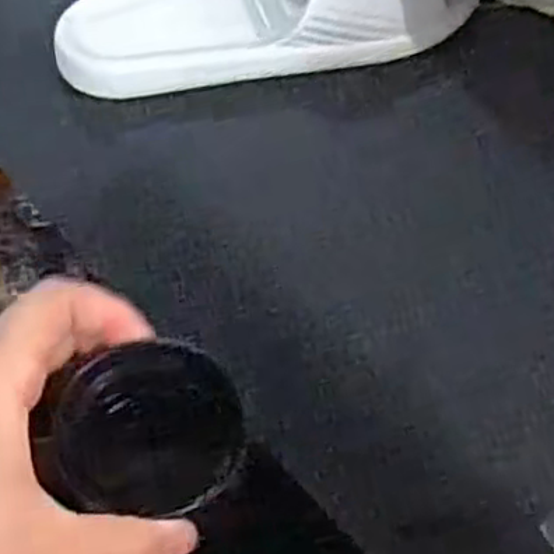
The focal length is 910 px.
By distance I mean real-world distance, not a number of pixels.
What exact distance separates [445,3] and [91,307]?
0.32 meters

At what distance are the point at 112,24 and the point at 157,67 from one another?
41 millimetres

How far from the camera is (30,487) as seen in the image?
0.850 ft

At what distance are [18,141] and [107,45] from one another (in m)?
0.08

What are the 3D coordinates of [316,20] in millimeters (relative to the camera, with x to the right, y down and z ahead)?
(22, -142, 496)

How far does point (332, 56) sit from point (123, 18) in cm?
12.2

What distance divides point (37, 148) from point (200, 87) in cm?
10.2

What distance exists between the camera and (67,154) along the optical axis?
0.52 meters

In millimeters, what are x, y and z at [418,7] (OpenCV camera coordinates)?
(81, -153, 511)

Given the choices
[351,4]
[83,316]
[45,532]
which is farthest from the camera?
[351,4]

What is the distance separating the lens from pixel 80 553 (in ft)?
0.84

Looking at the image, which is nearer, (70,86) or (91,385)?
(91,385)

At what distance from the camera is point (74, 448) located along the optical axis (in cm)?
30.5

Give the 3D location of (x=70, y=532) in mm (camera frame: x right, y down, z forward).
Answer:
(-58, 71, 257)

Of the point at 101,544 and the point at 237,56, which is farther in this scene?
the point at 237,56

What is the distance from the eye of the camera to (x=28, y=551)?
249 mm

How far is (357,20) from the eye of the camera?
0.50 meters

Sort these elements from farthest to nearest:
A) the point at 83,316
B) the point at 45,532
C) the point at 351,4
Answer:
the point at 351,4, the point at 83,316, the point at 45,532

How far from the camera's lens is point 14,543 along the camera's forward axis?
24.9 centimetres

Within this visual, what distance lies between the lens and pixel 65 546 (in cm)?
25.4

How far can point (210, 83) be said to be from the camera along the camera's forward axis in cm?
50.5

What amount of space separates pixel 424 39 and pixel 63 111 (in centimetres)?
21.0
